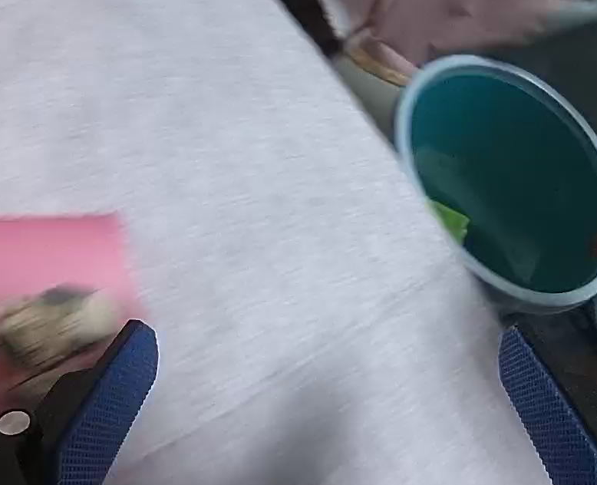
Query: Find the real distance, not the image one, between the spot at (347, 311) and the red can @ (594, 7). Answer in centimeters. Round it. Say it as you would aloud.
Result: Red can not found
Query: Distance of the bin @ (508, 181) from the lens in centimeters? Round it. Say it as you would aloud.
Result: Forty-eight centimetres
